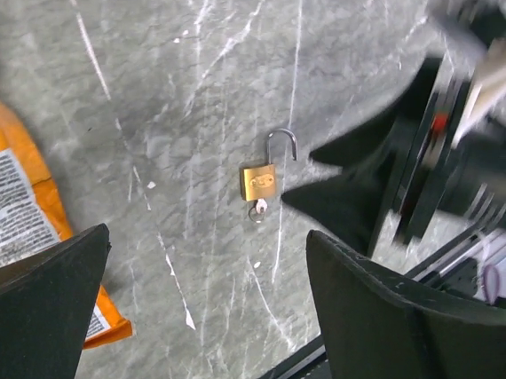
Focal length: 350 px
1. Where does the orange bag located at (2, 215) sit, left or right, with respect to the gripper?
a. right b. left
b
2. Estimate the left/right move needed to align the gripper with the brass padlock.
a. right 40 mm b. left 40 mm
a
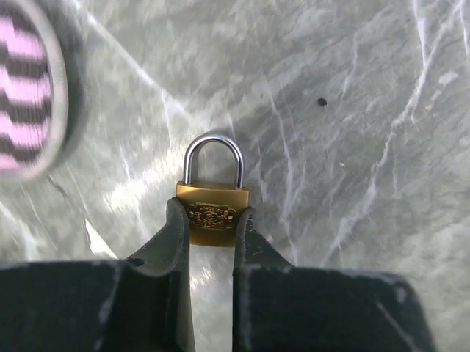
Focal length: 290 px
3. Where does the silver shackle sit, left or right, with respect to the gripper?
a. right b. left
b
